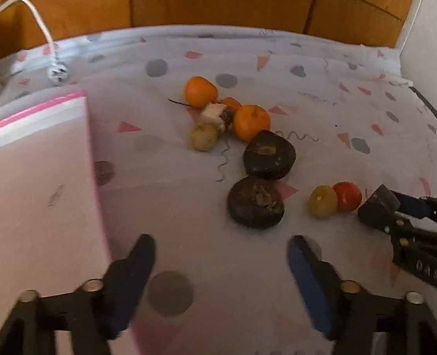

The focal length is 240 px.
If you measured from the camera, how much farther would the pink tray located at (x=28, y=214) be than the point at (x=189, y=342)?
3.2cm
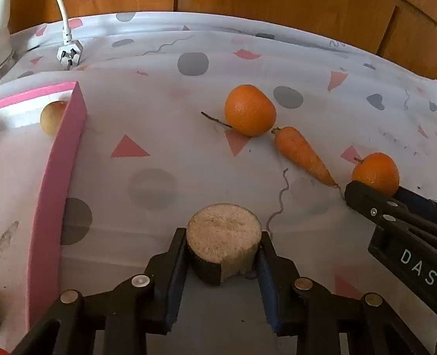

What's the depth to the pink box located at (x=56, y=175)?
10.6cm
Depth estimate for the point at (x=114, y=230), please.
11.6cm
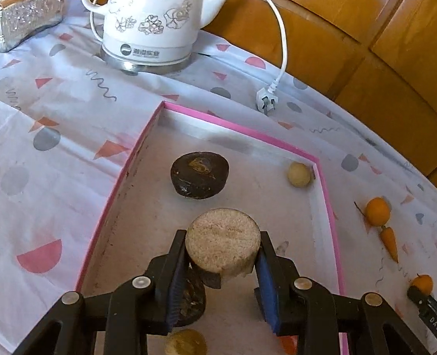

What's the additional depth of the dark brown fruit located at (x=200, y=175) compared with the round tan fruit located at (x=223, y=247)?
8.6cm
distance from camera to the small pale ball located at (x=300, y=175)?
24.4cm
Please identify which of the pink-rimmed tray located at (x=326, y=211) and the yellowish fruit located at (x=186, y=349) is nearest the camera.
The yellowish fruit
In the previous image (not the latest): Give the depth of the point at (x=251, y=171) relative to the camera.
15.7cm
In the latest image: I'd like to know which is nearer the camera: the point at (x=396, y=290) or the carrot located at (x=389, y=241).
The point at (x=396, y=290)
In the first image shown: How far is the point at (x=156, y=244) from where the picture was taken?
16.2cm
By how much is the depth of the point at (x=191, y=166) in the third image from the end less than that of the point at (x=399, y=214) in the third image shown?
11.8cm
